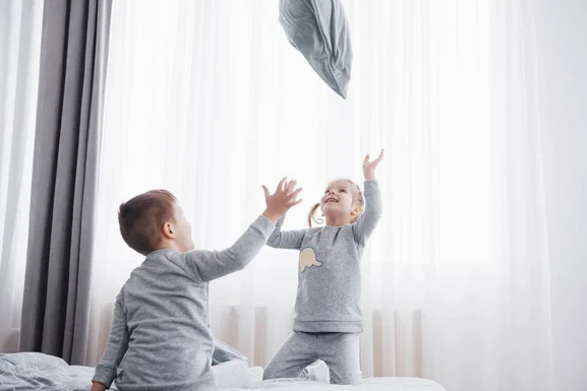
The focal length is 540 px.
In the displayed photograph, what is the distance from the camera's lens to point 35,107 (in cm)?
285

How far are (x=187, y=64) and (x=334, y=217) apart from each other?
1272 mm

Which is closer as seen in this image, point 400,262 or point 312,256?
point 312,256

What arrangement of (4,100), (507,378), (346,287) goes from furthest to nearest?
(4,100), (507,378), (346,287)

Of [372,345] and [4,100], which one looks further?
[4,100]

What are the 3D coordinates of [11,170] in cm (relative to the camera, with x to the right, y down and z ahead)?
(-145, -13, 277)

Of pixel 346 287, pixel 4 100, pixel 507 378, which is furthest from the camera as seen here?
pixel 4 100

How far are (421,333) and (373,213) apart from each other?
94cm

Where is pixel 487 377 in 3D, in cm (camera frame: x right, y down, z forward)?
(85, 80, 239)

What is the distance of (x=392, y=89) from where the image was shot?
101 inches

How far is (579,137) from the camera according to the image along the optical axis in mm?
2557

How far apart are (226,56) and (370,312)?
141cm

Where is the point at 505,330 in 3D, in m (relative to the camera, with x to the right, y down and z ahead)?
(0.95, 0.60, 2.42)

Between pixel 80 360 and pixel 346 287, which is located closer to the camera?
pixel 346 287

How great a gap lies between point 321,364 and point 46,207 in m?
1.60

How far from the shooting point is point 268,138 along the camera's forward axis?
8.63ft

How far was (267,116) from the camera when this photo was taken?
2.64 m

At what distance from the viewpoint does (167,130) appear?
2.66 meters

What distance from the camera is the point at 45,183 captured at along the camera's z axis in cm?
264

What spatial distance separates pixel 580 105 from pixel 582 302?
926 millimetres

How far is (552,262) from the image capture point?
98.8 inches

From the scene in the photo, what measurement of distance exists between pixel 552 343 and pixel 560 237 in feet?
1.60

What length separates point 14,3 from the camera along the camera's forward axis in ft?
9.53
